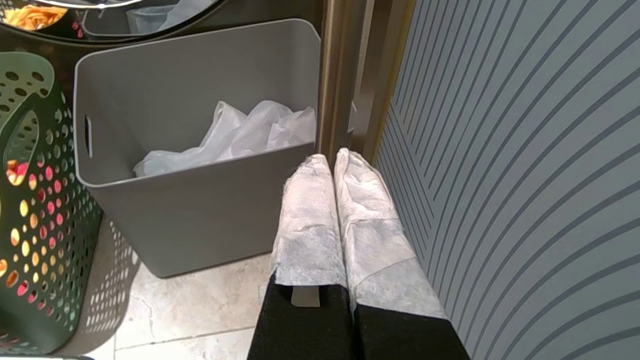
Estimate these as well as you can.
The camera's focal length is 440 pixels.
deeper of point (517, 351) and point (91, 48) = Point (91, 48)
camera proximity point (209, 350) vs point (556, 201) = Point (556, 201)
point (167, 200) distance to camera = 0.57 meters
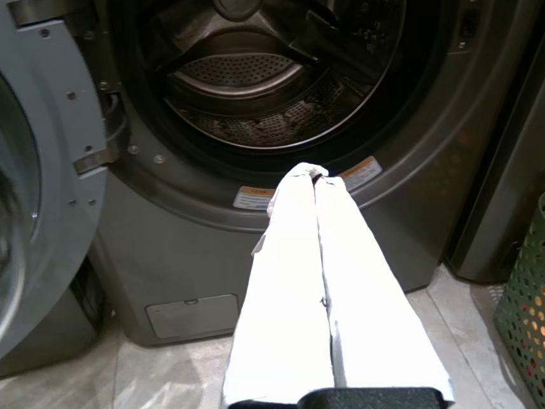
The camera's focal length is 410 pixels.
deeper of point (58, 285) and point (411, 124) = Point (411, 124)
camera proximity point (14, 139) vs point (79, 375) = Point (14, 139)
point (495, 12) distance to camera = 0.55 meters
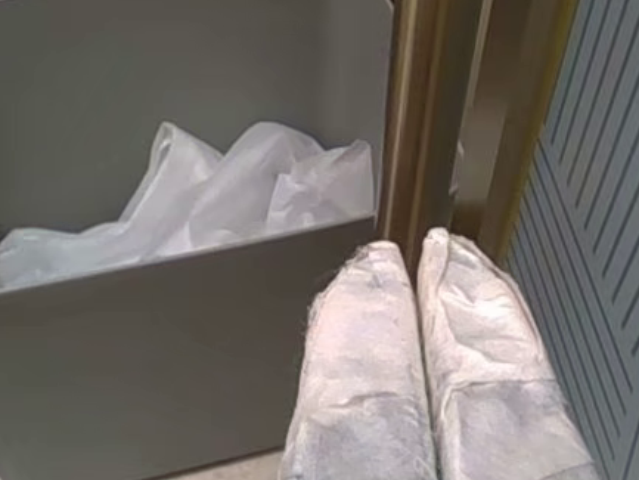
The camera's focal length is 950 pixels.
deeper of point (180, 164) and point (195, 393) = Point (180, 164)
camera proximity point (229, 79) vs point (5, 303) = Point (5, 303)
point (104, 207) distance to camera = 0.83 meters
